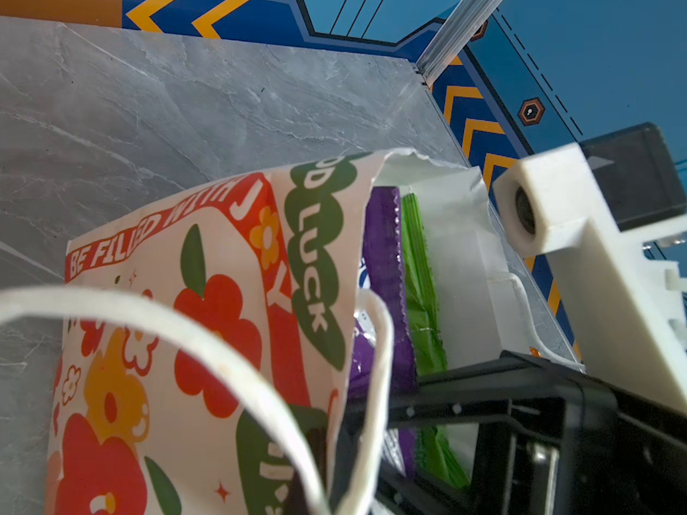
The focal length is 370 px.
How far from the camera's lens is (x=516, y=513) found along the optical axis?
118mm

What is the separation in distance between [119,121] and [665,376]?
1.557ft

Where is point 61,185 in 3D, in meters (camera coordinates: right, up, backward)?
(-0.273, 0.066, -0.337)

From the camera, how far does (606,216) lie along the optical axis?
4.80 inches

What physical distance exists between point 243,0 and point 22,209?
382mm

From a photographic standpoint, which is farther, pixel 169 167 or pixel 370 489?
pixel 169 167

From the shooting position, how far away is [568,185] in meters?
0.126

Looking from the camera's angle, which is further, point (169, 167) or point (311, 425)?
point (169, 167)

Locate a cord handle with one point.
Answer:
[99,304]

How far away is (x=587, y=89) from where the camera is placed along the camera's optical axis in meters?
0.600

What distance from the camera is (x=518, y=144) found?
69.9 centimetres

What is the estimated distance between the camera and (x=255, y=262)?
12.0cm

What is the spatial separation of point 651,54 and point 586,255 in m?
0.606

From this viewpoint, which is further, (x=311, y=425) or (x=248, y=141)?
(x=248, y=141)

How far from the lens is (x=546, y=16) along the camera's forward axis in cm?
62.1

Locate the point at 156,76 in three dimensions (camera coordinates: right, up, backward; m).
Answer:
(-0.233, 0.210, -0.435)

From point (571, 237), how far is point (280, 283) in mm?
101

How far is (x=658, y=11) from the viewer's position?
522mm
